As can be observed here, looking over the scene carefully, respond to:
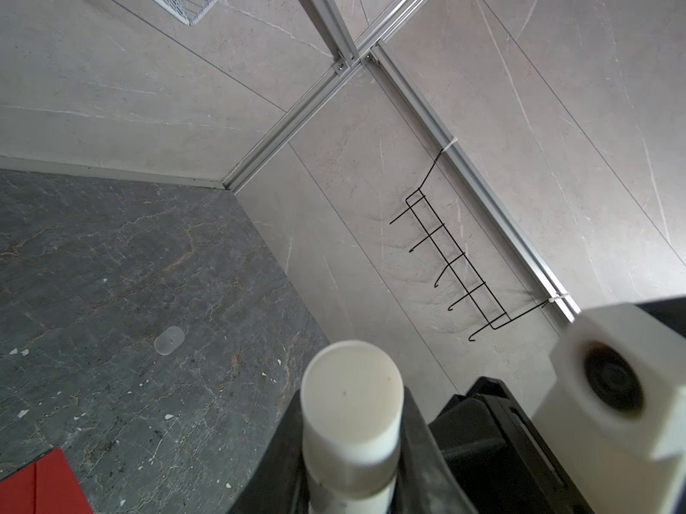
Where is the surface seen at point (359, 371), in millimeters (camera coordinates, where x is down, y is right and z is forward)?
(24, 4, 67)

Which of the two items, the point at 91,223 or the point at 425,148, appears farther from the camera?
the point at 425,148

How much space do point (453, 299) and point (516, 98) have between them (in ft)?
1.388

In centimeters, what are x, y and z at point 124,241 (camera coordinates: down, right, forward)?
(-2.1, -31.4, 42.6)

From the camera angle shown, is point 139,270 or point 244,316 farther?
point 244,316

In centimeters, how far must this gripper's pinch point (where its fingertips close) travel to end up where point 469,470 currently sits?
6.5

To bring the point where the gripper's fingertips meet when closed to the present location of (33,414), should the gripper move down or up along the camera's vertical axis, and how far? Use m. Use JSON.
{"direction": "down", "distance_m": 0.082}

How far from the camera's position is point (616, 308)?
0.304ft

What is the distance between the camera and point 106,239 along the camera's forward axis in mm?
405

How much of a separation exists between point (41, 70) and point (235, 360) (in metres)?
0.408

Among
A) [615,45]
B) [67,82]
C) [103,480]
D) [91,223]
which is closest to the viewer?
[103,480]

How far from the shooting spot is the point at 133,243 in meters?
0.436

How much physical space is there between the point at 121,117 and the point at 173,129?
0.087 metres

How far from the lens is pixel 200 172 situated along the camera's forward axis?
0.665 m

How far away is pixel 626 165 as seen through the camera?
1.746ft

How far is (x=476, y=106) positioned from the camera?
594 mm

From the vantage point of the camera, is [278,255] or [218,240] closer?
[218,240]

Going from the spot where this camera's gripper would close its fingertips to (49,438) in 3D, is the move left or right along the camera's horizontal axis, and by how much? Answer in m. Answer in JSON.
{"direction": "left", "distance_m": 0.258}

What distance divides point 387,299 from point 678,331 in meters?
0.637

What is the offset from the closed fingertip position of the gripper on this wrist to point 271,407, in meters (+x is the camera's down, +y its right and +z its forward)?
(0.175, -0.115, 0.372)

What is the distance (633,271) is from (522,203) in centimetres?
24.2

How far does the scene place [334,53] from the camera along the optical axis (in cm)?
60.1

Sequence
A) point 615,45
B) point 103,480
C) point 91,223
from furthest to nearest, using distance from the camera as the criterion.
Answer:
point 615,45, point 91,223, point 103,480

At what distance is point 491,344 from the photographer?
65.4cm

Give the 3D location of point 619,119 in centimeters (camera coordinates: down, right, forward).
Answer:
(-24.9, 53.7, 52.4)

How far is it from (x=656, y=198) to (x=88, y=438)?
3.000ft

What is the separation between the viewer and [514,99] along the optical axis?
571mm
